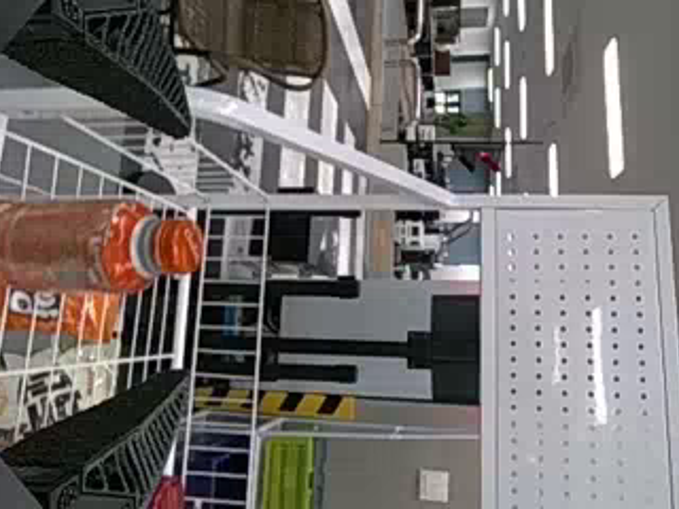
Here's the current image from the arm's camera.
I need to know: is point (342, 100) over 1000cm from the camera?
no

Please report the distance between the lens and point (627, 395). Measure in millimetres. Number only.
432

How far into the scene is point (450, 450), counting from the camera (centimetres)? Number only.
195.6

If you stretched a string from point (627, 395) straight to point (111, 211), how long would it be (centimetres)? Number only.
48.0

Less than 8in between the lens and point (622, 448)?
no

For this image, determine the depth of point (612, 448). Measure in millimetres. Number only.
429

